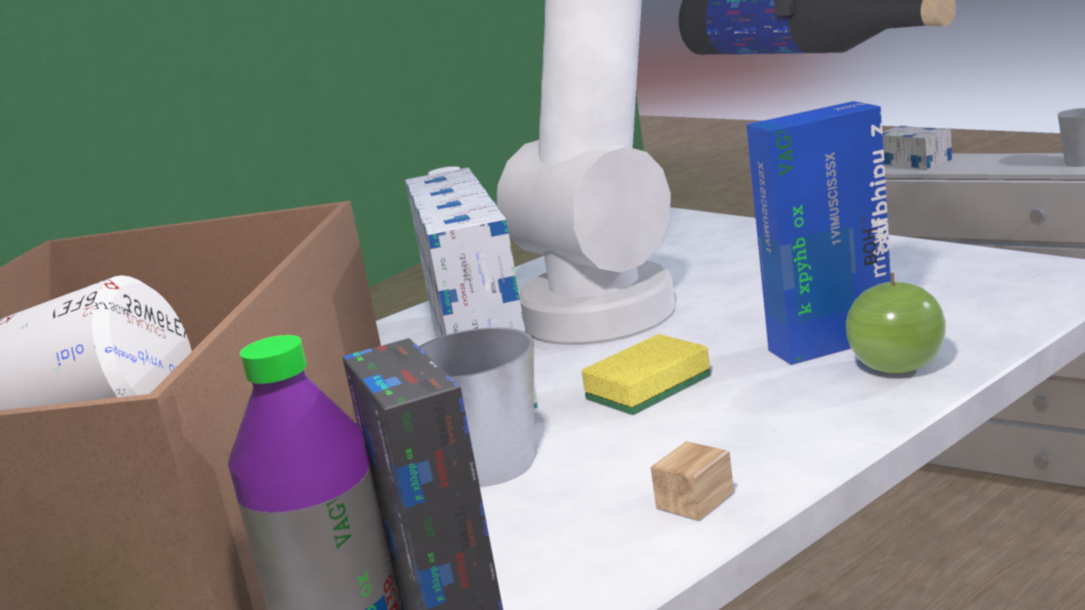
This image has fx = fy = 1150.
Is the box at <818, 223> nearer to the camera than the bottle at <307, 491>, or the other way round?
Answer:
the bottle
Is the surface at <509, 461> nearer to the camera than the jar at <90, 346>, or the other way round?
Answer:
the jar at <90, 346>
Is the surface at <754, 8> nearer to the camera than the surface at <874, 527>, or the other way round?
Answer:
the surface at <754, 8>
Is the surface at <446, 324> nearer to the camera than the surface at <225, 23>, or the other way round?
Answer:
the surface at <446, 324>
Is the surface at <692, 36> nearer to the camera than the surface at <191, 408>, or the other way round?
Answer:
the surface at <191, 408>
